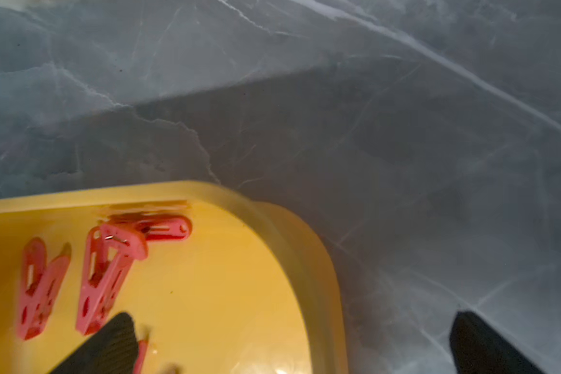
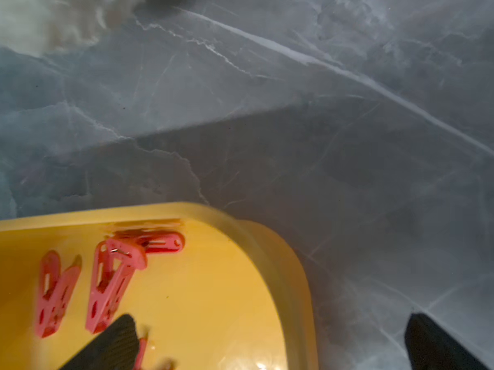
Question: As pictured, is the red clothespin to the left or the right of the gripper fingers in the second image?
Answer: Left

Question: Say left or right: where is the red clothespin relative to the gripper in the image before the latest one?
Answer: Left

